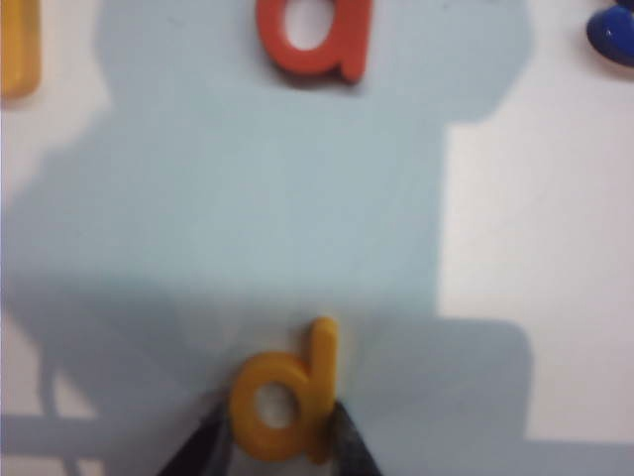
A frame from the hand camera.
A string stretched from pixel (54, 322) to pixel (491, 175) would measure 0.098 m.
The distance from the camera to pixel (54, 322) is 0.100 m.
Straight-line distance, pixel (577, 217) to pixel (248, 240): 0.065 m.
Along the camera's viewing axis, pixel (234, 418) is 0.095 m out.
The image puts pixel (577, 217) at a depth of 0.088 m.
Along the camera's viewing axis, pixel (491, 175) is 0.087 m out.
